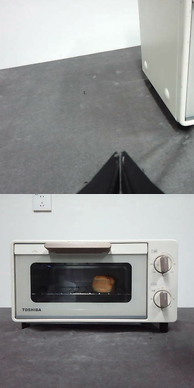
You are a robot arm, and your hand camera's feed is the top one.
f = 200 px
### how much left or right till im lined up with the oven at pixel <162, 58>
Right: 5.9 cm

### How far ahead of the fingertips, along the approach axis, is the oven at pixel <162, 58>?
About 19.8 cm

